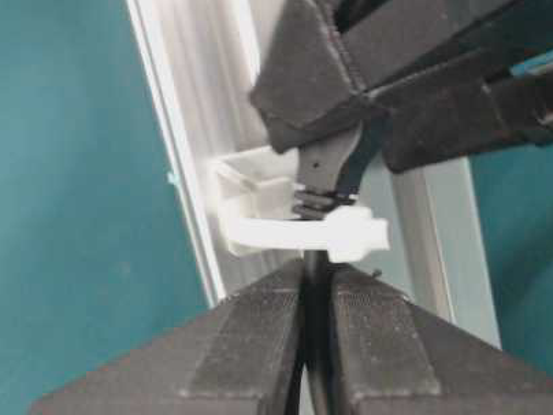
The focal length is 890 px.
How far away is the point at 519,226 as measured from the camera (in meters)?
0.231

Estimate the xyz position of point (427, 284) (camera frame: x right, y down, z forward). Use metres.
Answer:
(0.037, 0.019, 0.215)

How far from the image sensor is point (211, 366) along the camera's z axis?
9.9 centimetres

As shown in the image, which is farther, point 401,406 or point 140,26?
point 140,26

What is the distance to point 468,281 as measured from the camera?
0.712 ft

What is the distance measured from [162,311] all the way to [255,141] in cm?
5.0

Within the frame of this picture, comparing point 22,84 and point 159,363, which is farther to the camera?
point 22,84

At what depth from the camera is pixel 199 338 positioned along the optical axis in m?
0.109

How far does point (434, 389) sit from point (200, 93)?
0.107 m

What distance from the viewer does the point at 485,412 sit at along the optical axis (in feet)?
0.266

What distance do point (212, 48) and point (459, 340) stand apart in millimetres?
96

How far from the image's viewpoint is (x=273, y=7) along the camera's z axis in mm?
184

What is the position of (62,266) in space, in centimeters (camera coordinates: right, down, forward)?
(-4.8, 1.3, 20.3)

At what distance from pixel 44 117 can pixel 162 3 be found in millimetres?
40

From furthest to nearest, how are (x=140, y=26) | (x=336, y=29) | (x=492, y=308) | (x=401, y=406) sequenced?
1. (x=492, y=308)
2. (x=140, y=26)
3. (x=336, y=29)
4. (x=401, y=406)

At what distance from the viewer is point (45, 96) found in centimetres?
19.6

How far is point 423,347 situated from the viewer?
0.103m

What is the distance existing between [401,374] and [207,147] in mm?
98

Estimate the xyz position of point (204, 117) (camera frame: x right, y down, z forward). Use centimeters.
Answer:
(-1.4, -1.8, 18.1)

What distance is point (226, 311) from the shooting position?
0.405ft

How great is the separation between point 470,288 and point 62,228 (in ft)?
0.322

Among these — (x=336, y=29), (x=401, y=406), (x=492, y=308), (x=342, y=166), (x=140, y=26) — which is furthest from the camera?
(x=492, y=308)

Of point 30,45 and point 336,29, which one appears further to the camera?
point 30,45
